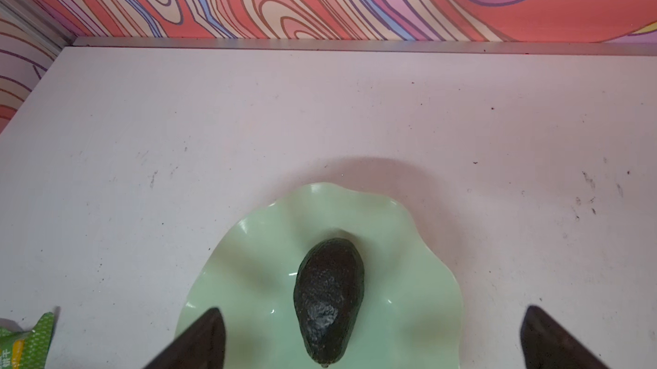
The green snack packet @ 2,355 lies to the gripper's left.
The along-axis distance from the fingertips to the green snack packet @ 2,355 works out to 129 mm.
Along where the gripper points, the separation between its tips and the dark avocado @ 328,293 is 113 mm.
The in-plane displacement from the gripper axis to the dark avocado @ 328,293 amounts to 31 mm to the left and 125 mm down.
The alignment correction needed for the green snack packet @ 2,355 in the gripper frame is 360 mm to the left and 225 mm down.
